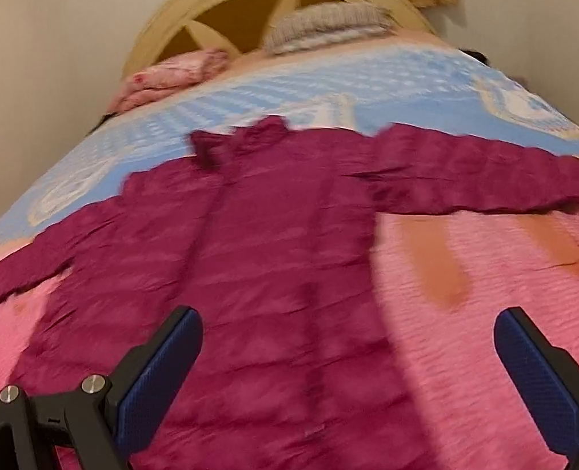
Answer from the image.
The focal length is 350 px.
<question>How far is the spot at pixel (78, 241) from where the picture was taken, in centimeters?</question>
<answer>46.7 cm.</answer>
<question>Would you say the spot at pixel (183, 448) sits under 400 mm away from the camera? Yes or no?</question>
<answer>yes</answer>
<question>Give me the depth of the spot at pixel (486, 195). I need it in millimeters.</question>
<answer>The depth is 304 mm.</answer>
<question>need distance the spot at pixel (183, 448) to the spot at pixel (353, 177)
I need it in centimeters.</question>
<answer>Roughly 31.7 cm.</answer>
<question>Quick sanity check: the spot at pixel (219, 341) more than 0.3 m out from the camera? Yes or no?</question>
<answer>no</answer>
